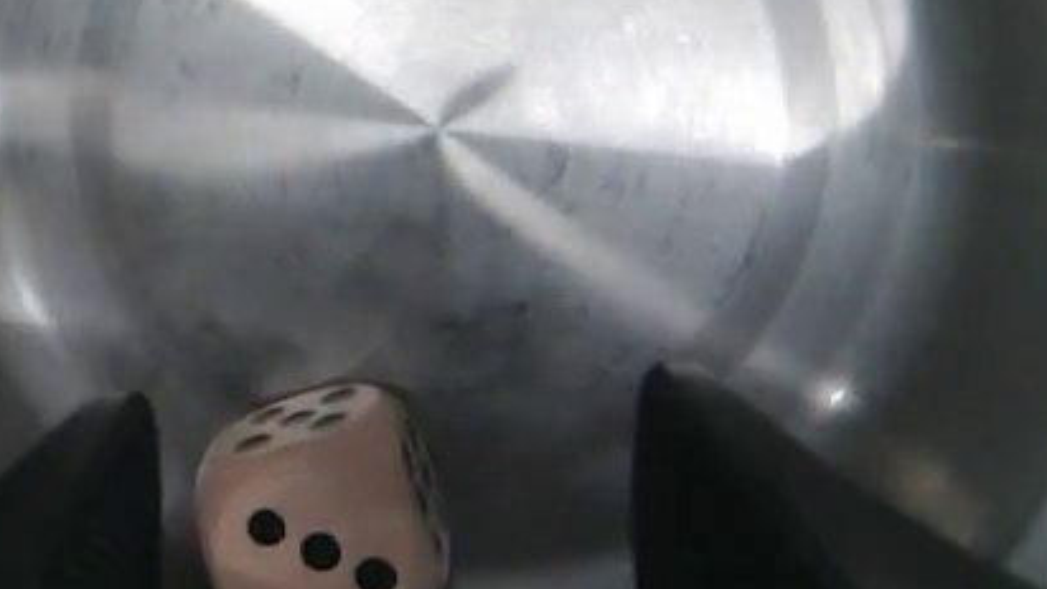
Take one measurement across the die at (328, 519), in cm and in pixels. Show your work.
Physical size ≈ 3.4 cm
Opposite edges: (203, 551), (437, 492)
Apparent size = sqrt((437 - 203)^2 + (551 - 492)^2) = 241 px
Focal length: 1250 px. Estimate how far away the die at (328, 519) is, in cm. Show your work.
Distance from the camera = focal length * physical size / apparent size = 1250 * 3.4 / 241 = 17.6 cm
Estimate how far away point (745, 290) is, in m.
0.189
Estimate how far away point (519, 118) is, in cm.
19.1
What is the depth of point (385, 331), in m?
0.194
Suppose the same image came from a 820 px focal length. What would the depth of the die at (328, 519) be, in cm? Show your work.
Distance from the camera = focal length * physical size / apparent size = 820 * 3.4 / 241 = 11.6 cm
